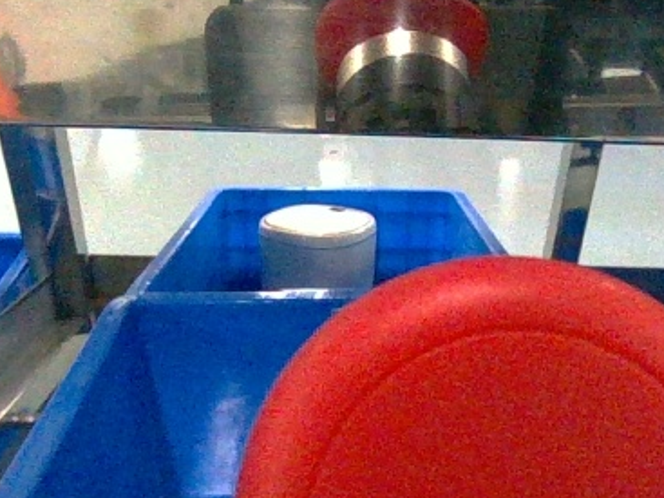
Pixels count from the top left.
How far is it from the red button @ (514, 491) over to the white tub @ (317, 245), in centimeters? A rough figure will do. 78
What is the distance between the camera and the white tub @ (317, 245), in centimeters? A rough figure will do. 84
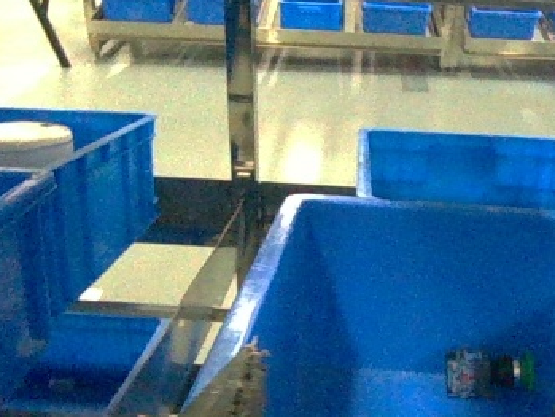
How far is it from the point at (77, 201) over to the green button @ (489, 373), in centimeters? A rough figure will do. 47
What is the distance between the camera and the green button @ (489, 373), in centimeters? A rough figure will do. 56
